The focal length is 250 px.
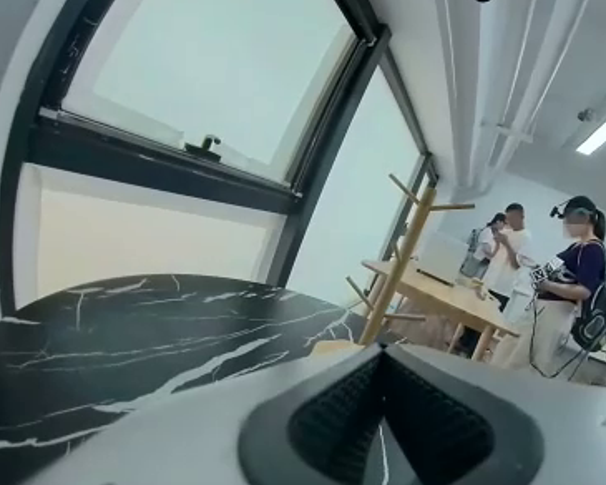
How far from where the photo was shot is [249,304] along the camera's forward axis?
1.752ft

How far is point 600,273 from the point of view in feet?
2.404

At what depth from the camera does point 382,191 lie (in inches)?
74.96

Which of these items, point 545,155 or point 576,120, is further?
point 545,155

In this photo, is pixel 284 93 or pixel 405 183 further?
pixel 405 183

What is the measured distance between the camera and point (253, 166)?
907 millimetres

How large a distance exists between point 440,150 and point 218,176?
7.270 feet

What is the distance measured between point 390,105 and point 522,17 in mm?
924

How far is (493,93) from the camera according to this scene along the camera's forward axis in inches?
45.12

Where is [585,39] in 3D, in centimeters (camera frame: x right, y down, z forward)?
(239.3, -191.5, 87.1)

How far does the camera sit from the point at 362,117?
1227 mm

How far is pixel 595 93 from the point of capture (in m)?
1.259

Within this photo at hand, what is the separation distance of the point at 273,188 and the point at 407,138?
1.509 m

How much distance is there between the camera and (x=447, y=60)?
3.006 feet

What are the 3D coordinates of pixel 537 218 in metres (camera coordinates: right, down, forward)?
(3.746, -0.351, 2.881)

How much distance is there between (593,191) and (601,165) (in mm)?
536

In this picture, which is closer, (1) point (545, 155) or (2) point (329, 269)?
(2) point (329, 269)
